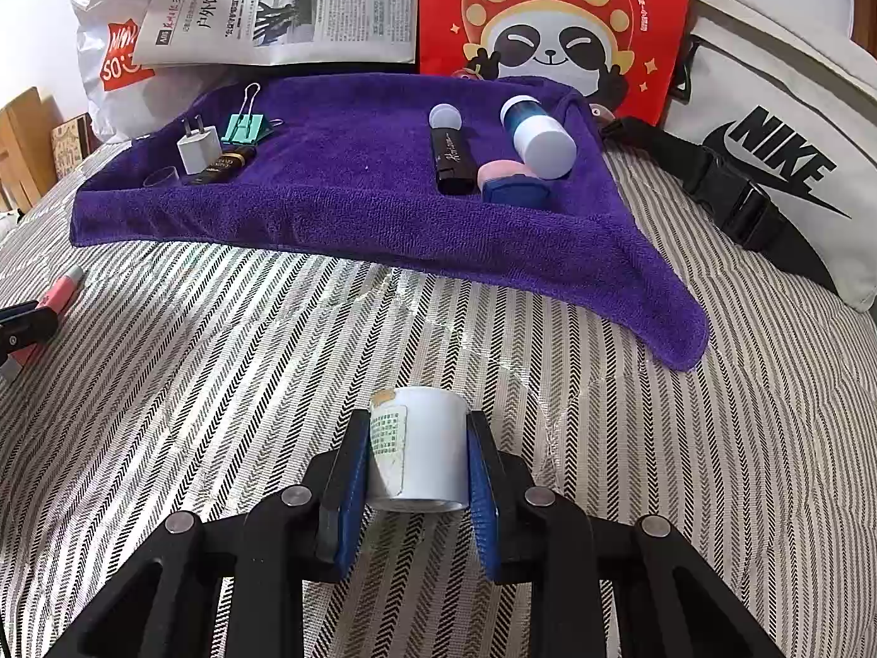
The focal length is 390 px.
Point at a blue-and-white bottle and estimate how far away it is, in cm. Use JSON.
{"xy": [536, 131], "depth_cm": 20.6}
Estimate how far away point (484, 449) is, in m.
0.095
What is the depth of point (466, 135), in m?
0.264
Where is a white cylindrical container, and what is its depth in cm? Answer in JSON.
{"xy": [419, 451], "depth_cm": 9.6}
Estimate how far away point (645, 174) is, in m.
0.257
